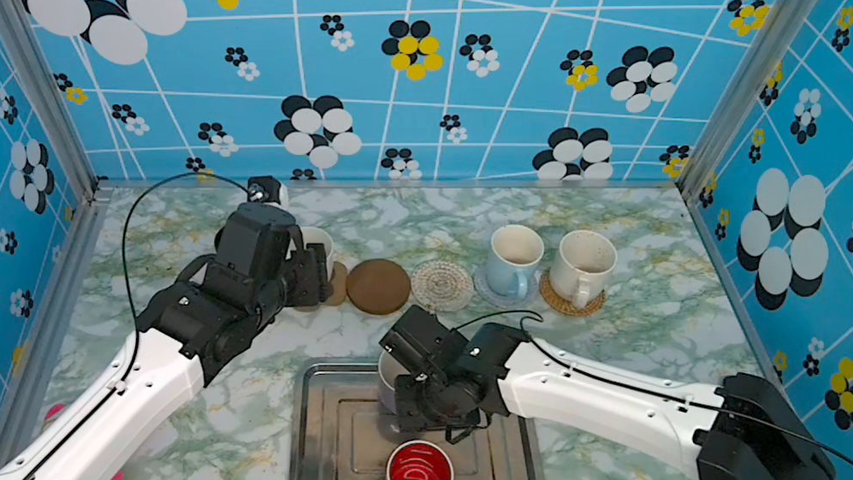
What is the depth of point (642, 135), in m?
1.179
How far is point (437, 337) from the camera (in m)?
0.675
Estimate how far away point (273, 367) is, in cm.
98.3
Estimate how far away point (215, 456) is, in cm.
89.6
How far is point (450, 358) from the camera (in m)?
0.668
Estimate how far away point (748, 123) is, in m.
1.096
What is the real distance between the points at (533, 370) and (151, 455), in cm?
58.7
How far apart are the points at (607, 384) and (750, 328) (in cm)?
72.2
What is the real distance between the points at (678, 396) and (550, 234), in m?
0.682
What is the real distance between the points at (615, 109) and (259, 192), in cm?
76.3
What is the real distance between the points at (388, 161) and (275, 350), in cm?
44.9
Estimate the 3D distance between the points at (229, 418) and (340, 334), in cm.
21.6
